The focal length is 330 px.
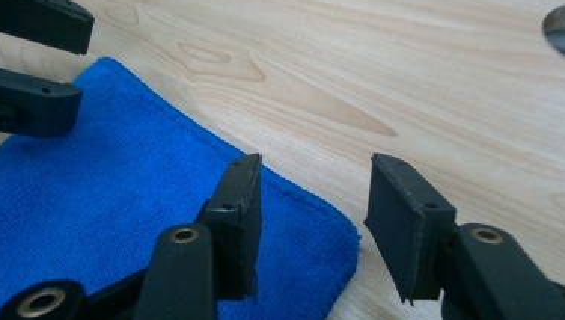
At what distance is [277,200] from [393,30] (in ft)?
0.398

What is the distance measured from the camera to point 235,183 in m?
0.082

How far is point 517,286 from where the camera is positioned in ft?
0.169

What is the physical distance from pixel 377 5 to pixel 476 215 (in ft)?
0.427

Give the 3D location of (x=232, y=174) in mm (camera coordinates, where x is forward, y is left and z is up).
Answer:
(88, 13, -4)

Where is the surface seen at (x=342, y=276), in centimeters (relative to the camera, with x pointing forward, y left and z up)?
(11.7, -2.2, -4.2)

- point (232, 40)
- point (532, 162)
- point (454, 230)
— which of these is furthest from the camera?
point (232, 40)

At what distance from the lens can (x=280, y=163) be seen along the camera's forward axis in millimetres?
145

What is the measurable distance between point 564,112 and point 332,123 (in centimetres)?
10.2

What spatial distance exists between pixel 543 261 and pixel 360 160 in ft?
0.243

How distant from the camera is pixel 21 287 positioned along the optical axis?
0.360 feet

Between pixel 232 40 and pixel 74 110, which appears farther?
pixel 232 40

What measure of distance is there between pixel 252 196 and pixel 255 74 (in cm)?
10.7

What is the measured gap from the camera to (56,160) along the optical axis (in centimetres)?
15.0

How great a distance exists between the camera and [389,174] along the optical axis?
88 millimetres

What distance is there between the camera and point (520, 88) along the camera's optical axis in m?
0.150

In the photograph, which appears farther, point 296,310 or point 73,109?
point 73,109

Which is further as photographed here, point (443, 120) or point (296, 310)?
point (443, 120)

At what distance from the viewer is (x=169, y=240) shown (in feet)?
0.216

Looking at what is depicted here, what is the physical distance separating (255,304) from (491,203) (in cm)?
9.8

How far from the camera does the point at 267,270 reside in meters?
0.106

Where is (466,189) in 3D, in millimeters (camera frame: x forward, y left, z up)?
(130, -74, -12)

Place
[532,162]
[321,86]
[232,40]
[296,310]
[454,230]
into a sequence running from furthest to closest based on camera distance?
[232,40], [321,86], [532,162], [296,310], [454,230]
